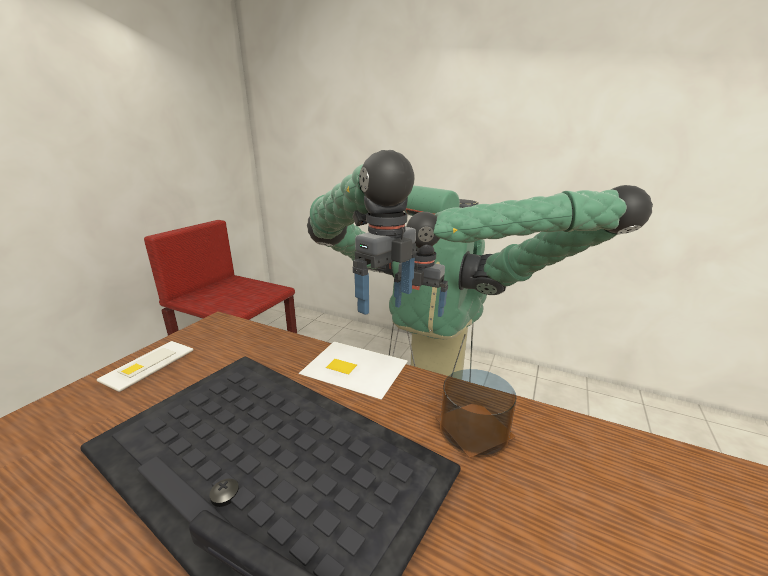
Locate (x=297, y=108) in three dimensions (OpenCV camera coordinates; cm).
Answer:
(-63.5, -131.8, 264.2)

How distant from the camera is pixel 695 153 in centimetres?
177.6

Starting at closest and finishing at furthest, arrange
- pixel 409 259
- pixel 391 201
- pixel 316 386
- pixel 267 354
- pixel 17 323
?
pixel 391 201, pixel 409 259, pixel 316 386, pixel 267 354, pixel 17 323

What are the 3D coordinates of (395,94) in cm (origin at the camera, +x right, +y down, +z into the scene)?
(7.4, -123.8, 230.3)

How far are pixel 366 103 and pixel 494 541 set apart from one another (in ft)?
8.037

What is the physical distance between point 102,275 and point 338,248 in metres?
1.796

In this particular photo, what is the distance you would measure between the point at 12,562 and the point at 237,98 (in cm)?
286.7

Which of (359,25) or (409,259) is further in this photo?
(359,25)

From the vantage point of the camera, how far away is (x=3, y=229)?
5.564ft

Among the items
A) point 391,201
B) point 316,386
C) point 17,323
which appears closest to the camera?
point 391,201

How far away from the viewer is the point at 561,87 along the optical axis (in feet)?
6.289

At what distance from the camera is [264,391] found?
3.429 ft

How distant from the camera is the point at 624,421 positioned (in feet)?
6.651

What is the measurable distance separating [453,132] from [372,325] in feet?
5.250

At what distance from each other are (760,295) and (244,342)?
252.4cm

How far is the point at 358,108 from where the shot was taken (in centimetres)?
244.2

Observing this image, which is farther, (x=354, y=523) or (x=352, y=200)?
(x=354, y=523)

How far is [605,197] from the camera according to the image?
2.744 feet

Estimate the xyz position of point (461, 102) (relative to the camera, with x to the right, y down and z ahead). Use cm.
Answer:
(46.3, -110.9, 215.3)

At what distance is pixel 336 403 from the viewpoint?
1.021 metres

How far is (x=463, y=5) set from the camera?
6.497 feet

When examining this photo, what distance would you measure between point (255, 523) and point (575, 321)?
7.204ft

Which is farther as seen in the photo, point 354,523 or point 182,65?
point 182,65
